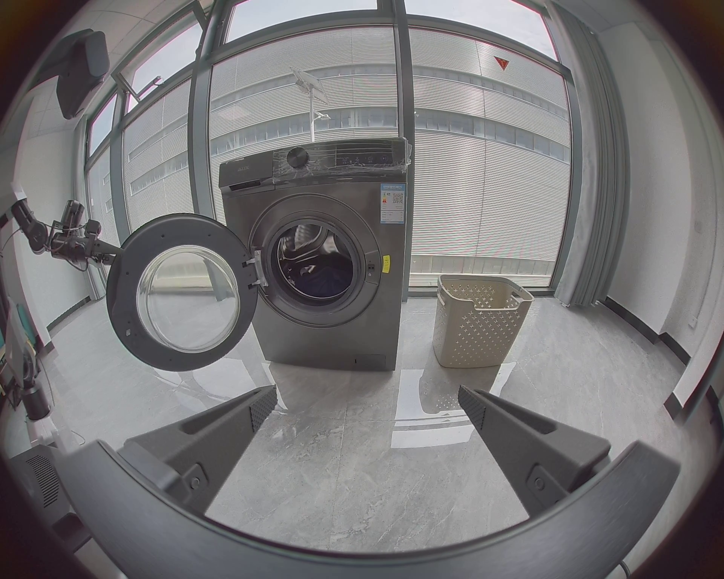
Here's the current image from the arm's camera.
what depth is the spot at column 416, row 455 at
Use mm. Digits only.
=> 476
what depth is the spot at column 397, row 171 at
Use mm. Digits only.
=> 467
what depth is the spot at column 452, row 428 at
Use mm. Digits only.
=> 544
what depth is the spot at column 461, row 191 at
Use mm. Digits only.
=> 1106
